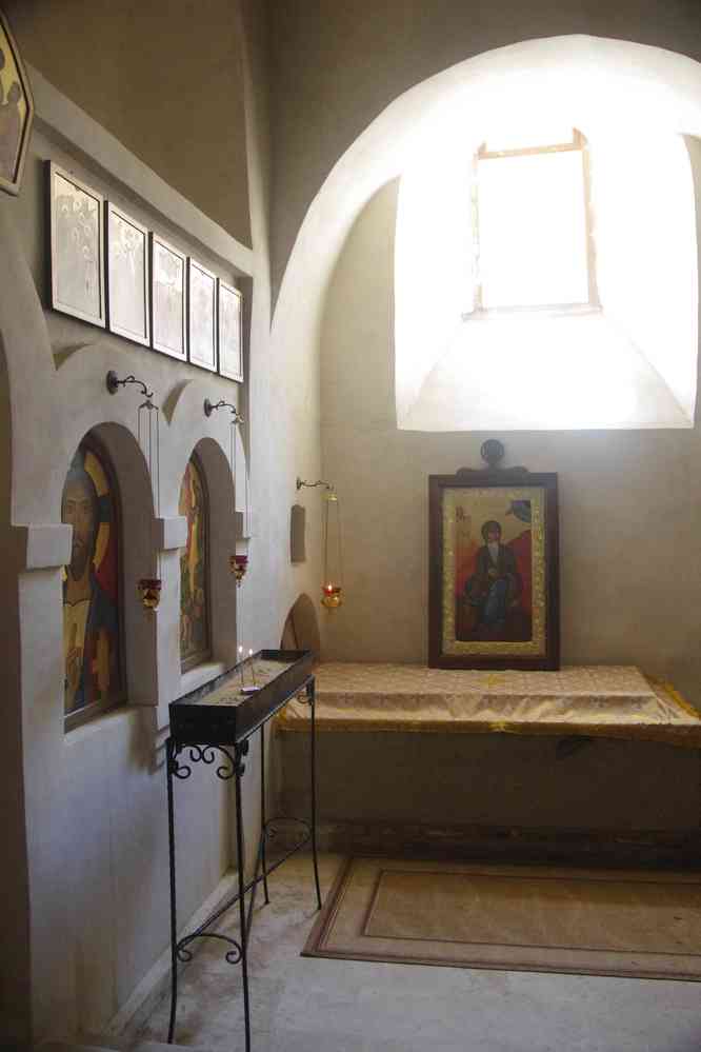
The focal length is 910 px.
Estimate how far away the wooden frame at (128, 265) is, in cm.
283.6
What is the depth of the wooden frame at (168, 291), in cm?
315.0
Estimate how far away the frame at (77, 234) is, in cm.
252.4
